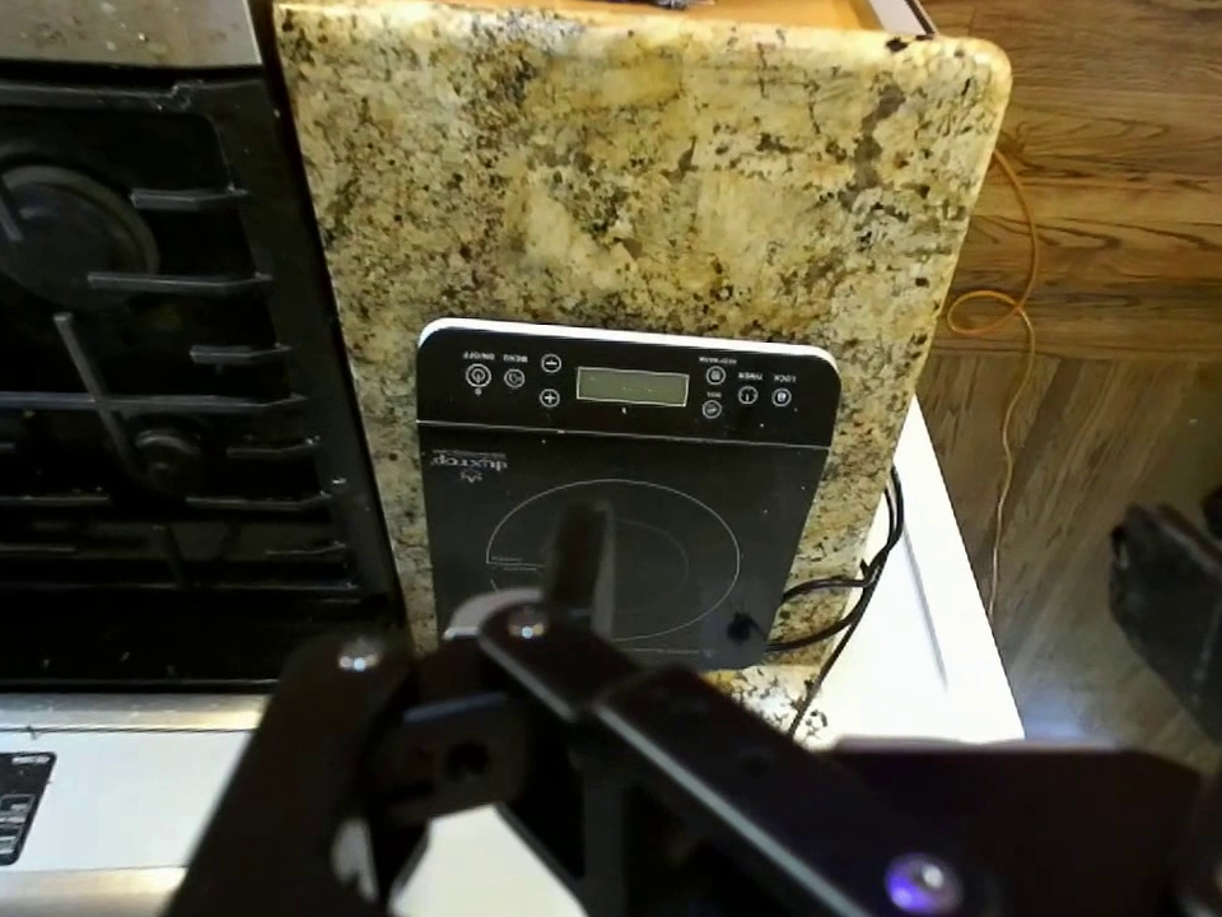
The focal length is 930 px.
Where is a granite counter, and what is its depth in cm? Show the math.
Position in the image: (639, 180)
Opposite edges: (342, 324), (969, 220)
Apparent size = sqrt((969 - 342)^2 + (324 - 220)^2) = 636 px
Real size ≈ 43.8 cm
Distance = focal length * real size / apparent size = 930 * 43.8 / 636 = 64.0 cm
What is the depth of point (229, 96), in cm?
53.5
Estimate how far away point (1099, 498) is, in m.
2.297
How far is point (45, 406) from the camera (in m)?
0.675
